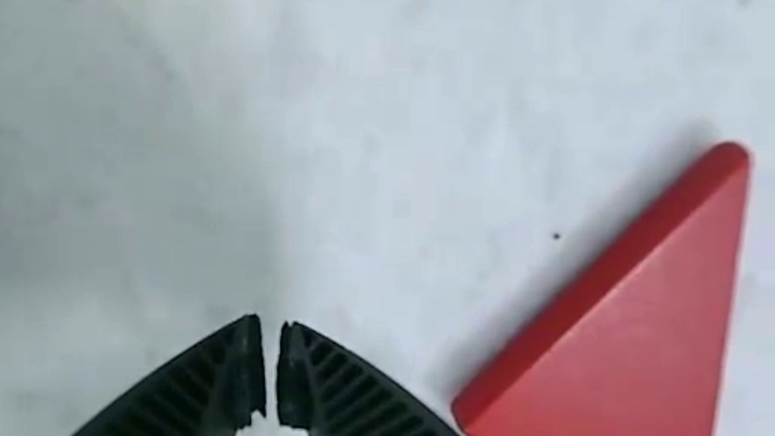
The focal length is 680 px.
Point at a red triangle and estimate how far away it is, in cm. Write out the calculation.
Position in the image: (631, 412)
Endpoints: (515, 333), (723, 364)
Apparent size = √((723 - 515)² + (364 - 333)²) = 210 px
Physical size ≈ 3.6 cm
Depth = focal length × physical size / apparent size = 680 × 3.6 / 210 = 11.7 cm
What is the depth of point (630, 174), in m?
0.11
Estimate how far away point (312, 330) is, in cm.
11.9
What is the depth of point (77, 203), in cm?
11.8
